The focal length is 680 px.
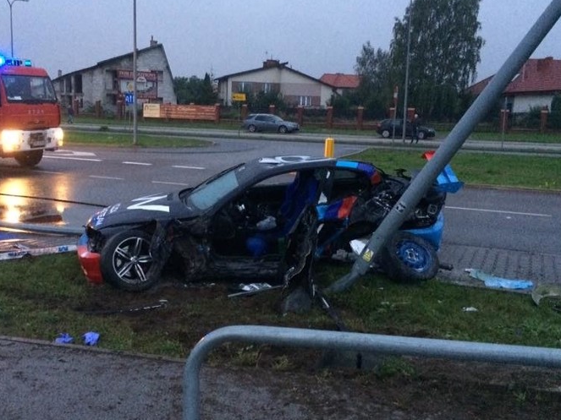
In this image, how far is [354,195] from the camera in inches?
293

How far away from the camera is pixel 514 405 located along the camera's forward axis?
445 cm

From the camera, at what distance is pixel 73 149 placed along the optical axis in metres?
26.5

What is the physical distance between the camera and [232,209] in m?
7.06

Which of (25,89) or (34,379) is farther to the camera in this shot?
(25,89)

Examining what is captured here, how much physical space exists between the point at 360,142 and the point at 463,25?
3432cm

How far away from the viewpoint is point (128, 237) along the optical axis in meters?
6.59

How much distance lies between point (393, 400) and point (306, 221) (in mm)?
2356

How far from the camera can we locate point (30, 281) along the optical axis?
22.5 ft

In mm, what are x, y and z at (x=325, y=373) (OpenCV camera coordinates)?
(316, 1160, 4819)

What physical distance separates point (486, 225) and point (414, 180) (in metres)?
5.77

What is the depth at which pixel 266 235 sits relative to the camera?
23.6ft

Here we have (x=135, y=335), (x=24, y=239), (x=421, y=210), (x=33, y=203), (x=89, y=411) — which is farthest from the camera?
(x=33, y=203)

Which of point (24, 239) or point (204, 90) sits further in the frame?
point (204, 90)

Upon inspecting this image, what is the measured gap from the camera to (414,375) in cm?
477

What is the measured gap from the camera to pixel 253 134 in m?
45.1

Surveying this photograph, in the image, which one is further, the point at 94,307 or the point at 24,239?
the point at 24,239

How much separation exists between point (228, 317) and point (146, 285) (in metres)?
1.07

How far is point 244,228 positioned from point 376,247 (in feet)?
4.86

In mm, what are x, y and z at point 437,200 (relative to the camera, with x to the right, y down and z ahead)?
(1737, -104, 7575)

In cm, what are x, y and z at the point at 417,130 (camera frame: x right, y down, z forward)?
(806, -469, 4028)

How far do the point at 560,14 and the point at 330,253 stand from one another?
3178mm

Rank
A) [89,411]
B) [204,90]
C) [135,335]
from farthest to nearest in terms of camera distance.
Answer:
[204,90], [135,335], [89,411]
